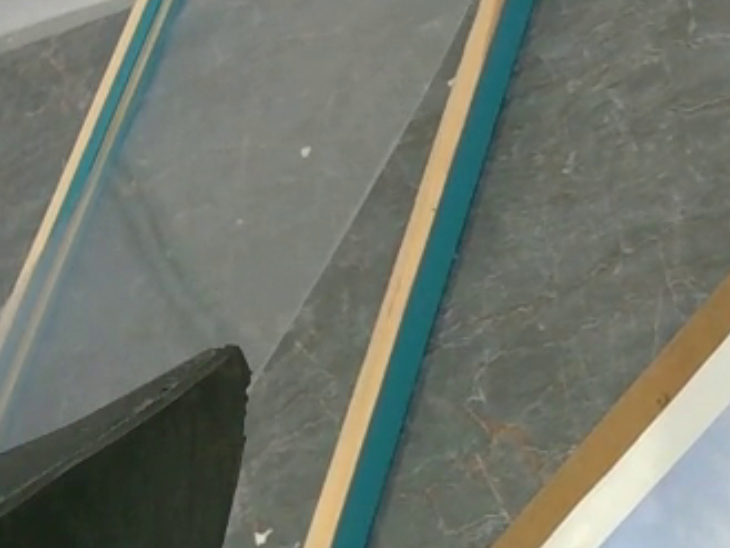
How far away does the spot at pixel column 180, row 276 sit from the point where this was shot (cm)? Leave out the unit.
56.9

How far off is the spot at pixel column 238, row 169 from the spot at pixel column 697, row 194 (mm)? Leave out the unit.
293

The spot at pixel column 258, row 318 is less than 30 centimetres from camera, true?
No.

